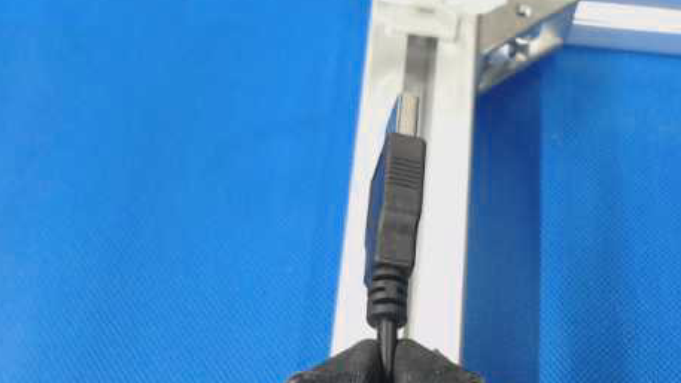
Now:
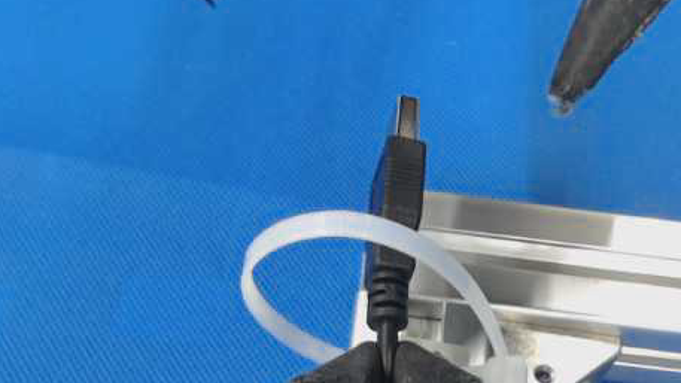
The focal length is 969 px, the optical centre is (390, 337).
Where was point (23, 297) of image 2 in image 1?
out of view
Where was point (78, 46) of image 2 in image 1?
out of view
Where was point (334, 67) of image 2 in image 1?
out of view
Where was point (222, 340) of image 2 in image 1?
[275, 21]
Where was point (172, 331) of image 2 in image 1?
[235, 16]
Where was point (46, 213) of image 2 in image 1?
out of view
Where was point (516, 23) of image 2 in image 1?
out of view
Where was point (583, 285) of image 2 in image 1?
out of view
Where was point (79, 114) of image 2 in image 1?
out of view
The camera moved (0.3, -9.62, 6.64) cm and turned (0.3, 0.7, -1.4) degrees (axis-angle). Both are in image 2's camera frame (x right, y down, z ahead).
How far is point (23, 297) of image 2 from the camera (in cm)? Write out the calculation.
In image 1: out of view, so can't triangulate
Depth ~ 23.1 cm
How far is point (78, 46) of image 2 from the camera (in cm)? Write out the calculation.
In image 1: out of view, so can't triangulate
Depth ~ 26.9 cm
